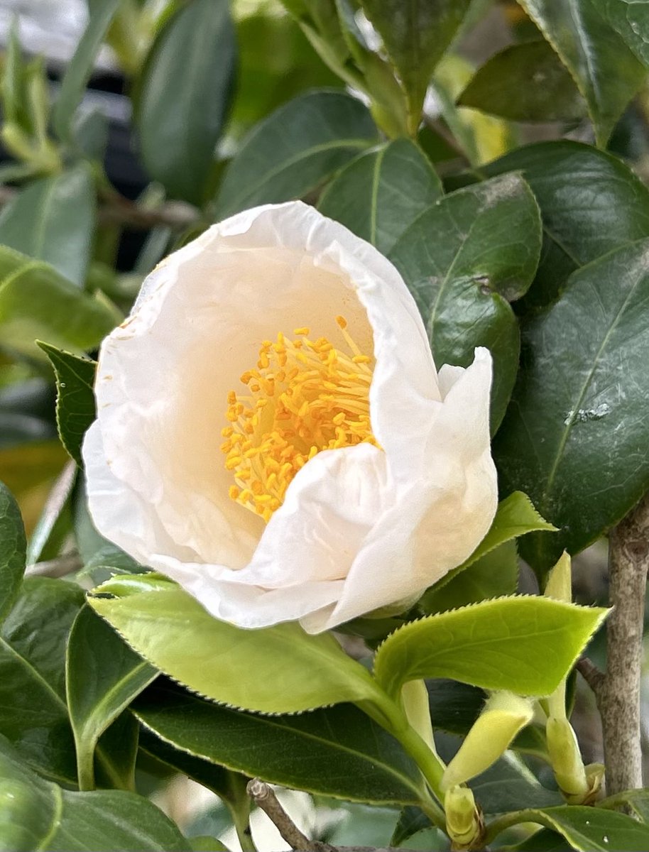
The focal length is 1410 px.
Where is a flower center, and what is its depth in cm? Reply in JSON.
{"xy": [294, 414], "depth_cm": 26.9}
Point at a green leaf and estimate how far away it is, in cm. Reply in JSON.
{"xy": [234, 654], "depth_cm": 23.9}
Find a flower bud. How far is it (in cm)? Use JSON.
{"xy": [489, 737], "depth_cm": 23.3}
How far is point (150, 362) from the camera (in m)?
0.251
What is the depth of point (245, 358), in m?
0.270
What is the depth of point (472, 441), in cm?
23.1
